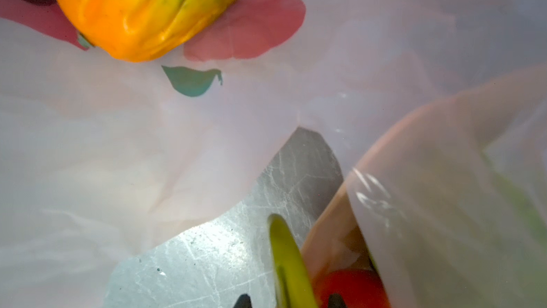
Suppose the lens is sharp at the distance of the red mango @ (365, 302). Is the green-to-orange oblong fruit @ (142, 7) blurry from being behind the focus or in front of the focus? in front of the focus
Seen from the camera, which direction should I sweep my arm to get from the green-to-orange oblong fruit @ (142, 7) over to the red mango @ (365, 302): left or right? right
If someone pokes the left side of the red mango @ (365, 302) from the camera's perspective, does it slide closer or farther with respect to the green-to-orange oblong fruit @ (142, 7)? farther
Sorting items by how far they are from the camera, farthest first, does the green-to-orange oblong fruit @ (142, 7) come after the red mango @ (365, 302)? yes
